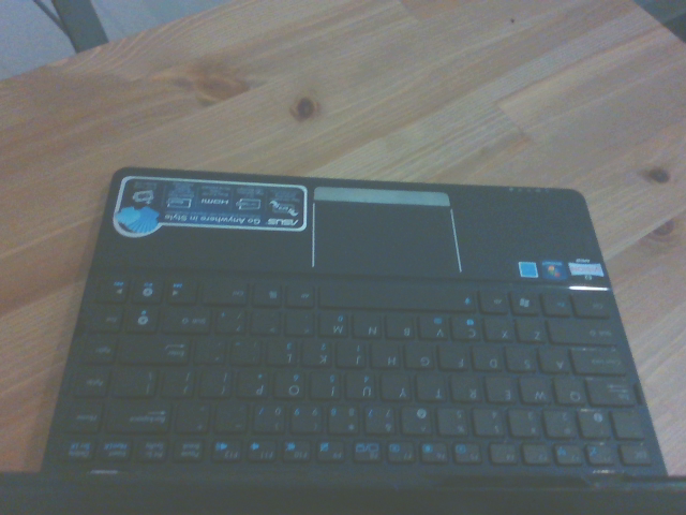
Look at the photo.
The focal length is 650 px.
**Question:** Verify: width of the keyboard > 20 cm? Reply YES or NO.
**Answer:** NO

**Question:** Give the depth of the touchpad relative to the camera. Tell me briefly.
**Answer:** Estimated at 36.9 cm.

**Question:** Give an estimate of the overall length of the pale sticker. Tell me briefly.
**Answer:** 10.7 cm, roughly.

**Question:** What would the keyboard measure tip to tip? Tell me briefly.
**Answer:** About 28.4 cm, I think.

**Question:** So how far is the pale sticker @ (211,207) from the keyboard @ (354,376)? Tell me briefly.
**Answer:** Just about 12.8 cm.

